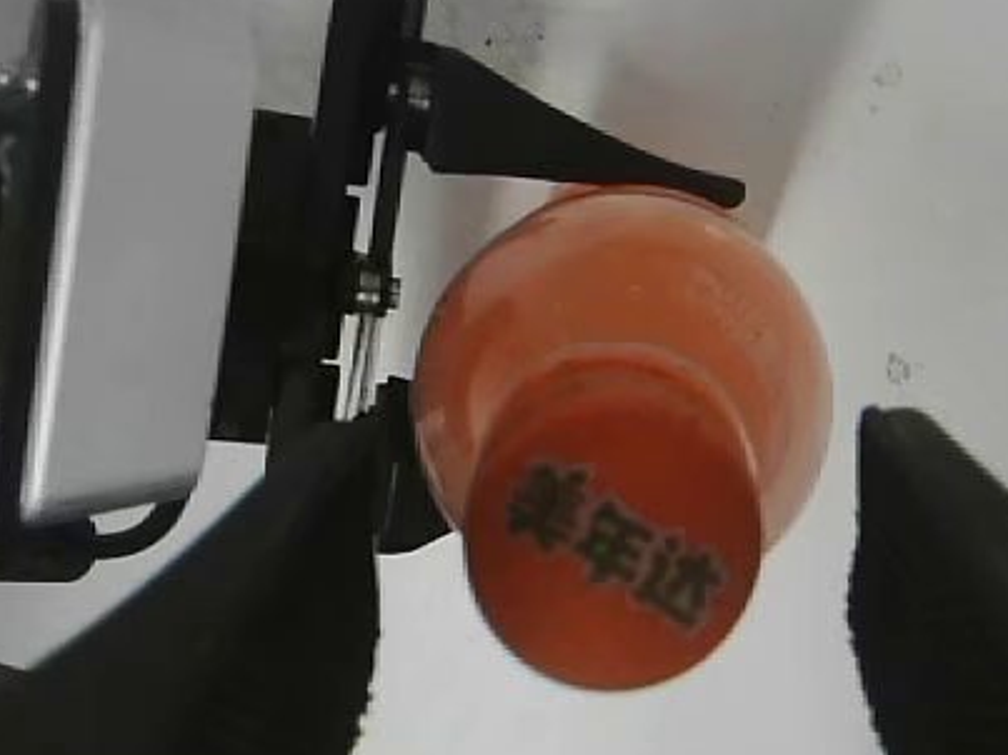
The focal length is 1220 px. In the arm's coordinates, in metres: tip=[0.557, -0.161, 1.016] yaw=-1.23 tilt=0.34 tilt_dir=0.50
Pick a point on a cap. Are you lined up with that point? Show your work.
Cap: pixel (614, 541)
Where the gripper would land: (619, 515)
Offset right in the picture ≈ 0.000 m
Offset up in the picture ≈ 0.002 m
Picture right, in the arm's axes = (cos(yaw), sin(yaw)) = (cos(-1.23), sin(-1.23)) = (0.334, -0.942)
Picture up, in the arm's axes = (-sin(yaw), cos(yaw)) = (0.942, 0.334)
Move = offset right · picture right + offset up · picture up = 0.000 · (0.334, -0.942) + 0.002 · (0.942, 0.334) = (0.002, 0.001) m
Target = tip + move = (0.557, -0.161) + (0.002, 0.001) = (0.559, -0.160) m
Distance to move = √(0.002² + 0.001²) = 0.002 m
Lined up (within 0.02 m)? 0.002 < 0.02, so yes
